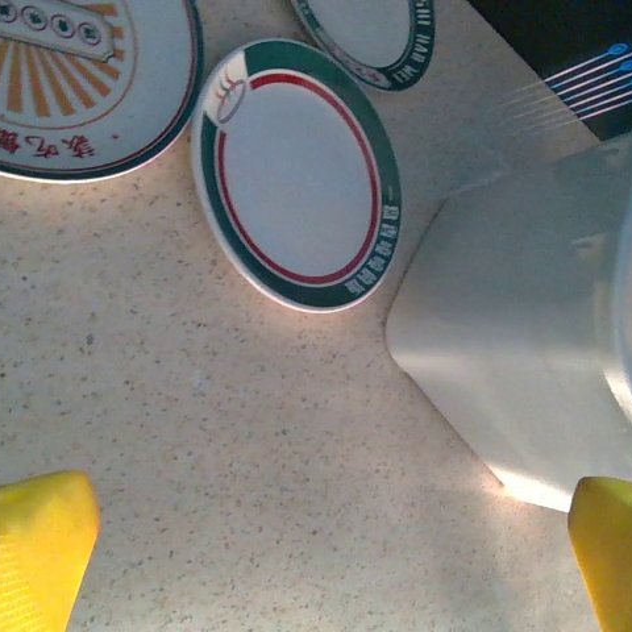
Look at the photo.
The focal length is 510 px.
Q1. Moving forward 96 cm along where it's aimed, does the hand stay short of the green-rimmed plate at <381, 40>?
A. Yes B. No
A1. B.

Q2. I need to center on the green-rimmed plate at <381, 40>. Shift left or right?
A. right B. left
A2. A.

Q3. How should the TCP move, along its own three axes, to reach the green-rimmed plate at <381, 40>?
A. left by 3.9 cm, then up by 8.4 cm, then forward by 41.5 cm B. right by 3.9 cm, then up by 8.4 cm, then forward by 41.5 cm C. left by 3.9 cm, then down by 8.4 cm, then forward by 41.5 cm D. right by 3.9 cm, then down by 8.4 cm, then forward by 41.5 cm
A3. B.

